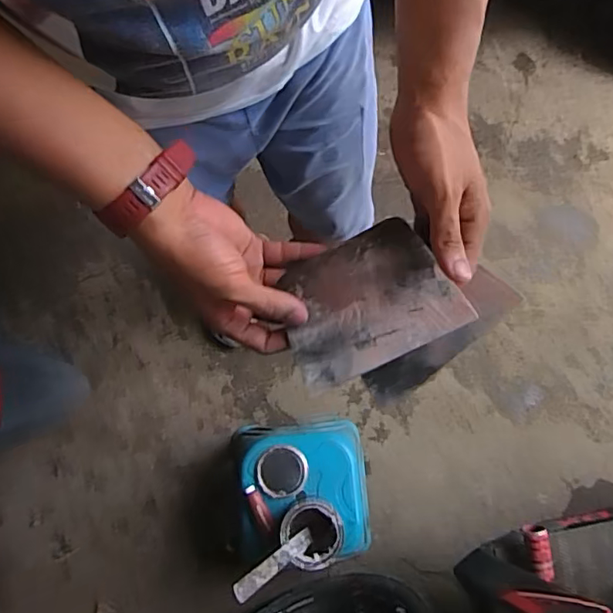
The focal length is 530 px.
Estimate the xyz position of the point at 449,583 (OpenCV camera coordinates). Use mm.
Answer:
(312, 602, 1155)

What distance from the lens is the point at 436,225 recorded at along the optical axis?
371mm

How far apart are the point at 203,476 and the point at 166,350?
310mm

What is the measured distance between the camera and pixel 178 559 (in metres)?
1.146

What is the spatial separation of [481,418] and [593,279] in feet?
1.547

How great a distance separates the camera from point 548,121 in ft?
4.878

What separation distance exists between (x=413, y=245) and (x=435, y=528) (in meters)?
0.980

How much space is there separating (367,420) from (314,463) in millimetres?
263

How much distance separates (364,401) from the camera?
1250mm

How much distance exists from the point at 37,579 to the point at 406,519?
79.9cm

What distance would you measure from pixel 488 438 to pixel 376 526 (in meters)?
0.329

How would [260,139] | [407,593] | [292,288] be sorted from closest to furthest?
1. [292,288]
2. [260,139]
3. [407,593]

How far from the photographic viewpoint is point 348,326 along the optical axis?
41.8cm

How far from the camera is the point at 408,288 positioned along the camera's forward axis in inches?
16.02

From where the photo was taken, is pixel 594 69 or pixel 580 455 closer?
pixel 580 455

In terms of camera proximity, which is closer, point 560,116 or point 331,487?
point 331,487

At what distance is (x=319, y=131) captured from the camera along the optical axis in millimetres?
634

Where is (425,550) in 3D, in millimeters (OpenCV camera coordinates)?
(263, 542, 1177)

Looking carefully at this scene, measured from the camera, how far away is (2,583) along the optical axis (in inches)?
44.62

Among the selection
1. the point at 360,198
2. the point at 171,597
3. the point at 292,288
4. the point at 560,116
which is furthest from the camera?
the point at 560,116

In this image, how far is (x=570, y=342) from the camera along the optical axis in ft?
4.301

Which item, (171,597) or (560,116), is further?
(560,116)

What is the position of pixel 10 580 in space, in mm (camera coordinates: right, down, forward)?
(-622, 577, 1116)
